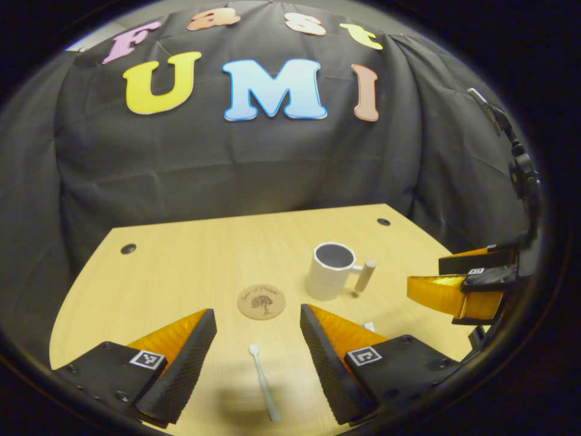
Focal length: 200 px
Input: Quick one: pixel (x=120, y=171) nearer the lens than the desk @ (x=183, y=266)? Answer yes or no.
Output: no
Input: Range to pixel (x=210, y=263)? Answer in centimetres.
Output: approximately 42.8 cm
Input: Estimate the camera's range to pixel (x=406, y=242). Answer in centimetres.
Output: approximately 56.7 cm
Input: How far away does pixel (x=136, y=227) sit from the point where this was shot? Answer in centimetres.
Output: approximately 52.8 cm
